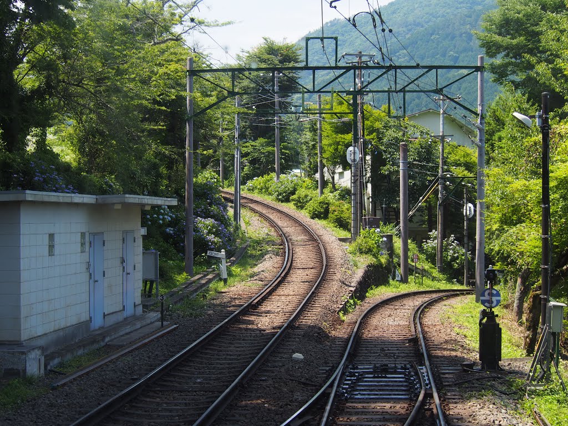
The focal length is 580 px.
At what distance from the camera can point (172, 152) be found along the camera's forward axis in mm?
23500

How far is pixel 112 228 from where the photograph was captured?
13.4 metres

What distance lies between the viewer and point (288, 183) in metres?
42.0

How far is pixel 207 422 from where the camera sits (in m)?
7.62

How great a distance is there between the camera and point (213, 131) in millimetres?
29391

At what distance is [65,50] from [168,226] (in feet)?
32.0

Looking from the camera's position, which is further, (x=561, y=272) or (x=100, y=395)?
(x=561, y=272)

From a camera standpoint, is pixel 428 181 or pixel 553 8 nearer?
pixel 553 8

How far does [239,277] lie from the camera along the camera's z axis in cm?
2191

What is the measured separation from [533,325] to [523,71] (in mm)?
25847

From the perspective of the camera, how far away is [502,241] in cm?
1755

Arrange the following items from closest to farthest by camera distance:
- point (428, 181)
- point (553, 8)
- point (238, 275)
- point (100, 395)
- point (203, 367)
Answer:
point (100, 395) < point (203, 367) < point (238, 275) < point (553, 8) < point (428, 181)

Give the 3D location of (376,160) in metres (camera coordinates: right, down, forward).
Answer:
(6.95, -3.95, 43.62)

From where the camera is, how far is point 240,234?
29.5 metres

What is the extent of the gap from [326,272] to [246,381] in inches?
525

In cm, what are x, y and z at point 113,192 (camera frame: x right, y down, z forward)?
(-548, -67, 1869)

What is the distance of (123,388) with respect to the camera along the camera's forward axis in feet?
29.6

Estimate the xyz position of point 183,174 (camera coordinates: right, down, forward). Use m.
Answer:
(-4.76, -1.83, 27.56)

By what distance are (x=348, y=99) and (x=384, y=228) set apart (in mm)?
10737

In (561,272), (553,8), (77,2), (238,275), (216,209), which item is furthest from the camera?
(553,8)

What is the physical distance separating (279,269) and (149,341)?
37.2 ft

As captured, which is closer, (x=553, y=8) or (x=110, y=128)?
(x=110, y=128)

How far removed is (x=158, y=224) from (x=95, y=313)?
36.9ft
